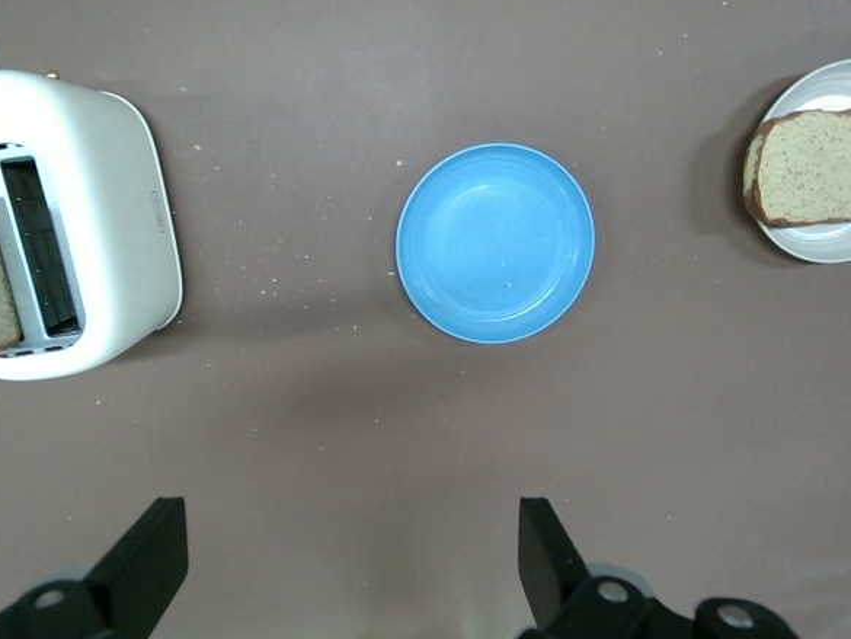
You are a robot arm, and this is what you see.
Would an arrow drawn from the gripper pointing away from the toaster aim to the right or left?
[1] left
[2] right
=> [2]
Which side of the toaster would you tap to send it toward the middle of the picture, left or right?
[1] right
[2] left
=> [2]
